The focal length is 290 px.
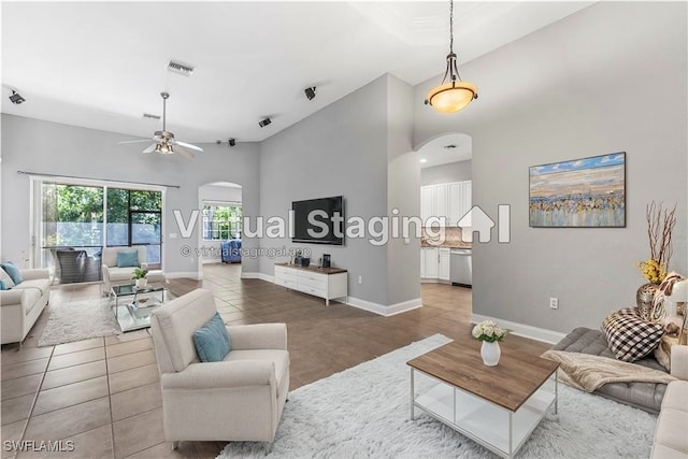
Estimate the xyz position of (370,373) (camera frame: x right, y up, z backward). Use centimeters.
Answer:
(23, -128, -262)

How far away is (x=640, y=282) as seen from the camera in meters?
2.80

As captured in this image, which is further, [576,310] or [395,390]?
[576,310]

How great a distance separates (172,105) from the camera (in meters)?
5.46

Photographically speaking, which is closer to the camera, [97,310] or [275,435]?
[275,435]

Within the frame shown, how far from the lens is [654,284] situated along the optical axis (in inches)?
101

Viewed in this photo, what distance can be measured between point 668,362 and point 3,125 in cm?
1011

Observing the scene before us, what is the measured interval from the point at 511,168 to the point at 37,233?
8853mm

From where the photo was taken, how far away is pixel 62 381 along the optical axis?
2504 millimetres

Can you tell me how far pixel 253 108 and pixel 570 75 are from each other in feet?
16.2

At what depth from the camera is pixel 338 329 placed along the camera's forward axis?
12.4 feet

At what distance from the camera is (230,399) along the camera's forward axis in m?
1.65

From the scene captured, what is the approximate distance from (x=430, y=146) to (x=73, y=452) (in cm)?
620

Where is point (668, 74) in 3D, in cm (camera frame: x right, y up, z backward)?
(292, 139, -265)

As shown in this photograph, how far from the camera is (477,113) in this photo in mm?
3943

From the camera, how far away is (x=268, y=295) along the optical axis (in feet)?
18.8

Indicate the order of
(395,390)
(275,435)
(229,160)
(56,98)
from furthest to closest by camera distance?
1. (229,160)
2. (56,98)
3. (395,390)
4. (275,435)

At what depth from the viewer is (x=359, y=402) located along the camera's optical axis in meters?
2.18

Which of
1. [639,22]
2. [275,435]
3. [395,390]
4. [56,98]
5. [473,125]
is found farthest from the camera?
[56,98]

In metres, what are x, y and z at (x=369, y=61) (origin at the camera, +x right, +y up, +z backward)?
(0.35, 2.34, -4.09)

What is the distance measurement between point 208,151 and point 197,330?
7.15 meters

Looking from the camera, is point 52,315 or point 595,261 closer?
point 595,261

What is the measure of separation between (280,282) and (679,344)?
551cm
